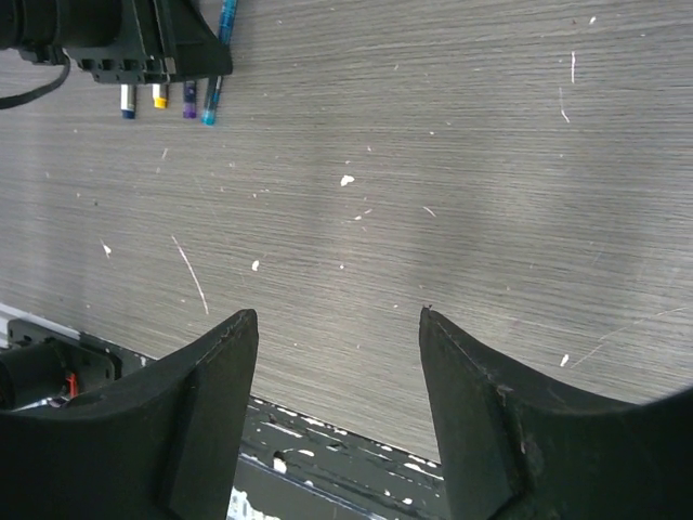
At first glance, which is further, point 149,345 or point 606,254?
point 149,345

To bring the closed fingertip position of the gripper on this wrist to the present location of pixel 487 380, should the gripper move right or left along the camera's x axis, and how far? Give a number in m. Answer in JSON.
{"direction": "right", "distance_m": 0.031}

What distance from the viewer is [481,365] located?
0.298ft

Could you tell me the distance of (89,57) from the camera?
0.269 metres

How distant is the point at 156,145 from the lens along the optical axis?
1.266 ft

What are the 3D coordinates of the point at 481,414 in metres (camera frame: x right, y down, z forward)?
(0.027, 0.029, 0.083)

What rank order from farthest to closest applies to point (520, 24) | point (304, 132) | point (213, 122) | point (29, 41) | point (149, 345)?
point (149, 345), point (213, 122), point (304, 132), point (520, 24), point (29, 41)

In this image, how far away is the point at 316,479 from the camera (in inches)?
13.72

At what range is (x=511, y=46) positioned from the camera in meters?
0.250

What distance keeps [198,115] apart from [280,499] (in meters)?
0.338

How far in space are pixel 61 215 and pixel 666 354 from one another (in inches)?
21.61

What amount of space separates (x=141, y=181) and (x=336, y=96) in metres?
0.213

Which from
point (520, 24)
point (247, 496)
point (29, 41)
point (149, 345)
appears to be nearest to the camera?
point (29, 41)

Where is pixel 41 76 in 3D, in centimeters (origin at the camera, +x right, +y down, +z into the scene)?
(-31.9, -20.1, 44.9)

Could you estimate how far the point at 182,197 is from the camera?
379 millimetres

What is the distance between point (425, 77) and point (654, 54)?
0.123 m

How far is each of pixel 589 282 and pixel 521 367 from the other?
189 mm

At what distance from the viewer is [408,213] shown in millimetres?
290

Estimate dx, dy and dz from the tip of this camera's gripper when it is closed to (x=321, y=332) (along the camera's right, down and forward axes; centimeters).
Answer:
(-1.3, 3.4, 18.2)

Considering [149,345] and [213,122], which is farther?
[149,345]

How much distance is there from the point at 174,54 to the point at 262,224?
5.27 inches

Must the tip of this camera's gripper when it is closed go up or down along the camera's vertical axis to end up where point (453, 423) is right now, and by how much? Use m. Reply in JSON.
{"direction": "down", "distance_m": 0.021}

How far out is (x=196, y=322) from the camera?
389mm

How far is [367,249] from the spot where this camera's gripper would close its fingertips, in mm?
161

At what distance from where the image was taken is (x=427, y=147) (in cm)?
27.9

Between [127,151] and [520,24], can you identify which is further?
[127,151]

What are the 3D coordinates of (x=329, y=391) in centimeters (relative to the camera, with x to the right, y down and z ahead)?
(-0.9, 9.9, 33.4)
